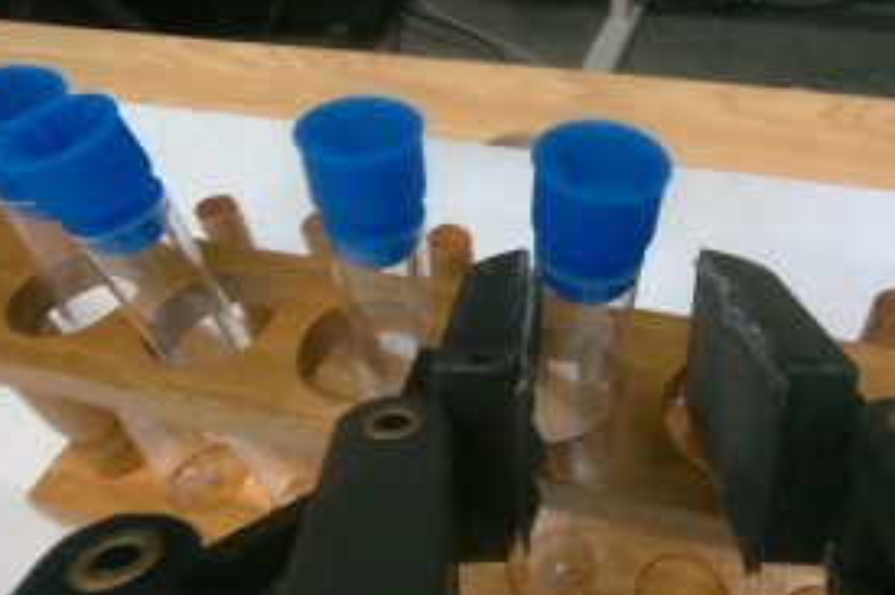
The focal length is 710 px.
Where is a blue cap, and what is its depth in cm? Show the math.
Pixel: (359, 138)
Opposite edges: (355, 98), (367, 263)
Span in the image = √((367 - 355)² + (263 - 98)²) = 165 px
Physical span ≈ 2.2 cm
Distance = focal length · physical span / span in the image = 710 · 2.2 / 165 = 9.5 cm
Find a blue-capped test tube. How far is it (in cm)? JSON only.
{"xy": [603, 170], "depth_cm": 7.5}
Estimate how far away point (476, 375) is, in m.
0.071
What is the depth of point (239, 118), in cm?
32.3
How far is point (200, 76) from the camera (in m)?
0.393
